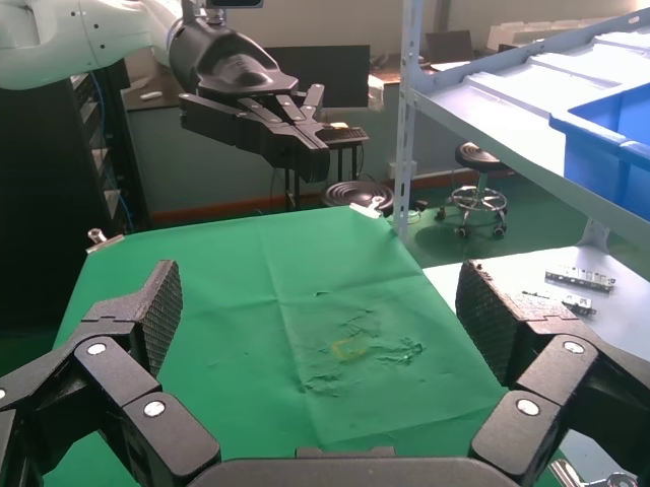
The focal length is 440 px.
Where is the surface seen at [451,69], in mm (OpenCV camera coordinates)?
(202, -281, 730)

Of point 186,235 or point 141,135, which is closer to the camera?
point 186,235

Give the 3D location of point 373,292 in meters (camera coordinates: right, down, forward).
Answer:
(0.078, 0.081, 0.737)

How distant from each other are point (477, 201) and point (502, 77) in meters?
1.847

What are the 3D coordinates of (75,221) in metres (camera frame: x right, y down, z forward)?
(-1.066, -0.093, 1.816)

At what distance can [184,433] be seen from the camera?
0.075 m

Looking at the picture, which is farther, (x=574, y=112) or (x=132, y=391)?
(x=574, y=112)

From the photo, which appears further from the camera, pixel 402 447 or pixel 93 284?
pixel 93 284

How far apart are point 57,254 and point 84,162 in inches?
18.27

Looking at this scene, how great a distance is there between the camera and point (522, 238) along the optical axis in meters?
2.427

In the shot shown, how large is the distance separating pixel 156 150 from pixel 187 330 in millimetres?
2082

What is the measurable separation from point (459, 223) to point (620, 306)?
67.95 inches

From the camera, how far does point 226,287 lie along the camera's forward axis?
750 millimetres

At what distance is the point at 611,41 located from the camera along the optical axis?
664mm

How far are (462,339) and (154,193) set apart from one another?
2.361 m

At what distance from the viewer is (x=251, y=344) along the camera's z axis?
0.639 m

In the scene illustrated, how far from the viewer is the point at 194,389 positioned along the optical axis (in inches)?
22.37

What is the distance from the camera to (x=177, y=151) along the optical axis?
8.256 feet

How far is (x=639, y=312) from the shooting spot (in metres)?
0.805

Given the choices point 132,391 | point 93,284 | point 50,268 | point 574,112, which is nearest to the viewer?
point 132,391

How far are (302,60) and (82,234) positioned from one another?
4.317 ft

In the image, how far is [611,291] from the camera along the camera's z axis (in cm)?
85.4

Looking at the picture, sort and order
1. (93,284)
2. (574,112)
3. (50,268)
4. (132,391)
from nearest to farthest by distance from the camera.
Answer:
(132,391) < (574,112) < (93,284) < (50,268)
